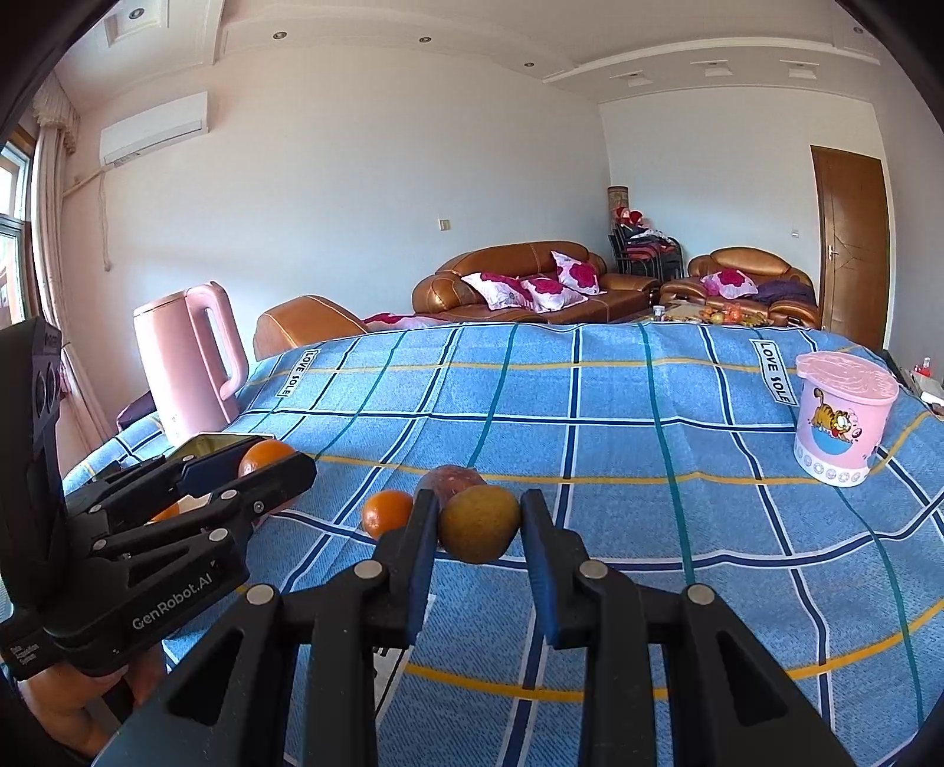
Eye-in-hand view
Give the 3D distance separating the brown fruit located at [479, 520] and the smooth pink kettle located at [192, 387]. Use m. Roughly is fine. Answer in JSON.

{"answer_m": 0.50}

Does the brown fruit located at [479, 520] have a width larger than 0.013 metres? Answer in JSON.

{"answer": true}

